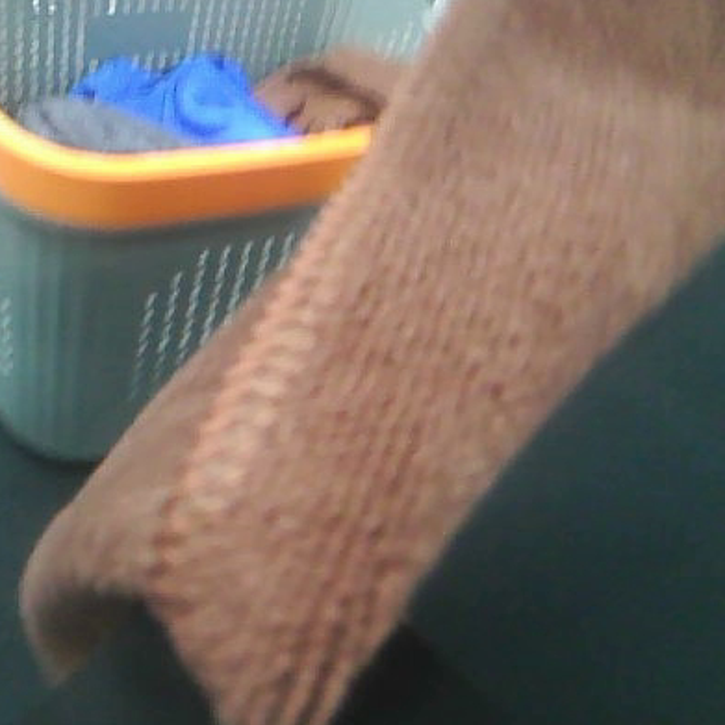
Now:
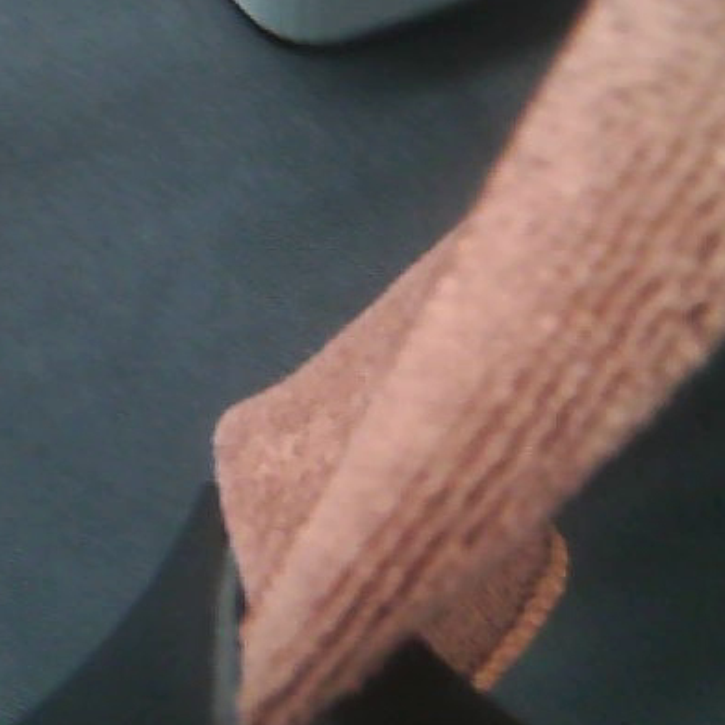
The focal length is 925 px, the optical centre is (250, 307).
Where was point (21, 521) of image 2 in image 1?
out of view
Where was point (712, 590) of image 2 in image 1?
out of view
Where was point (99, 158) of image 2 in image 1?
out of view
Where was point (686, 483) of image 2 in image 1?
out of view
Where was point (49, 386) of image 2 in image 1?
out of view
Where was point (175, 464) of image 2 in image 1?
out of view
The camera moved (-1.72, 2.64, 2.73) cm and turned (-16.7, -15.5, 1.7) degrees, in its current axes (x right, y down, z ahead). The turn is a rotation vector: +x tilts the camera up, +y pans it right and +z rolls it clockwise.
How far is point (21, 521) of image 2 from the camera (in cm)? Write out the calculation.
In image 1: out of view, so can't triangulate
Estimated depth ≈ 31.3 cm
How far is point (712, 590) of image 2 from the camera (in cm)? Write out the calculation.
In image 1: out of view, so can't triangulate
Estimated depth ≈ 30.6 cm
